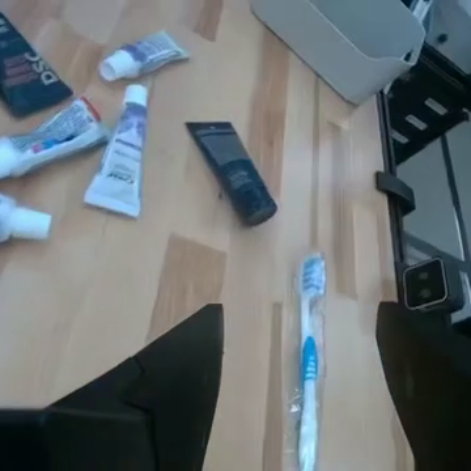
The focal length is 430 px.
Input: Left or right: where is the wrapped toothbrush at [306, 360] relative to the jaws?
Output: right
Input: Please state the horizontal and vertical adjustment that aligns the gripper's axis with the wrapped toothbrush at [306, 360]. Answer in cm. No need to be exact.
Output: 2 right, then 14 down
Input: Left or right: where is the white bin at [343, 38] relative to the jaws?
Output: right
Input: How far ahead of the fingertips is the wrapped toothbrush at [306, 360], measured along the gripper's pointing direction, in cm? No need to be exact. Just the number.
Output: 17
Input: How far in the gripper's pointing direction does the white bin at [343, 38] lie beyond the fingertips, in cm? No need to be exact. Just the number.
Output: 43
